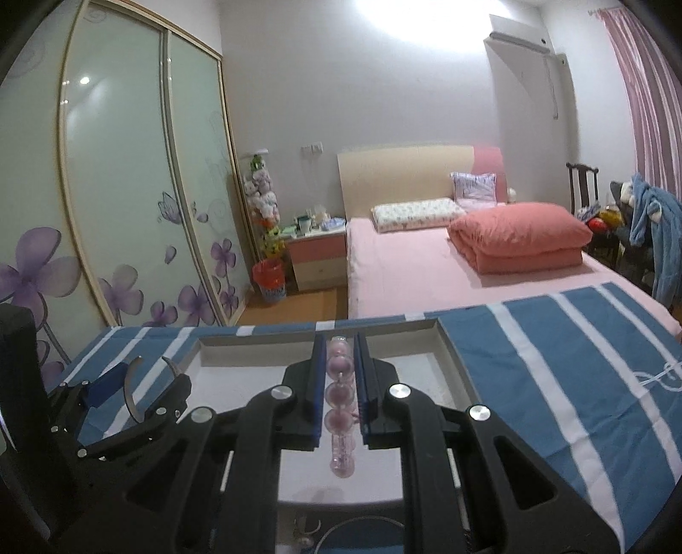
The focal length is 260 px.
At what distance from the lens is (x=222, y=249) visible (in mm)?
1754

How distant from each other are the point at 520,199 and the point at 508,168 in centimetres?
32.8

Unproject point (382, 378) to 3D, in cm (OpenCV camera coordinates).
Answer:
(1.5, 3.4, 8.4)

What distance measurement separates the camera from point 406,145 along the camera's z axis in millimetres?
1914

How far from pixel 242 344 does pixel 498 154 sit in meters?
2.44

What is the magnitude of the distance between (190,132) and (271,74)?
3.080 feet

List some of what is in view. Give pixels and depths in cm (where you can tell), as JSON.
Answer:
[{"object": "blue striped worktop", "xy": [576, 384]}, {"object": "metal open bangle", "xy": [130, 393]}, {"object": "grey tray", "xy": [448, 354], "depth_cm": 25.9}, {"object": "pink bead bracelet", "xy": [342, 403]}]

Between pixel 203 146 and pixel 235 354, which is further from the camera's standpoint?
pixel 203 146

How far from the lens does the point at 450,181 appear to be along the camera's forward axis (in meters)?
1.94

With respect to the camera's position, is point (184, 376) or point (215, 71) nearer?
point (184, 376)

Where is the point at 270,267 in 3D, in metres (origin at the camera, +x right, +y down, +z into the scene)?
(-0.549, -0.080, 2.030)

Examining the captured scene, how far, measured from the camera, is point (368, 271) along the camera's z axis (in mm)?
1244

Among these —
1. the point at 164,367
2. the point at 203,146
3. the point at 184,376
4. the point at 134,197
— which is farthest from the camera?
the point at 203,146

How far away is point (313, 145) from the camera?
195.2cm

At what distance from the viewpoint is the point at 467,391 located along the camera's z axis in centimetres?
20.2

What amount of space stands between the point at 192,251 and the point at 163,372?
4.318 ft

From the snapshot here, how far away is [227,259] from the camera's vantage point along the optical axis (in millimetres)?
1818

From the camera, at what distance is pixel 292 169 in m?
2.03
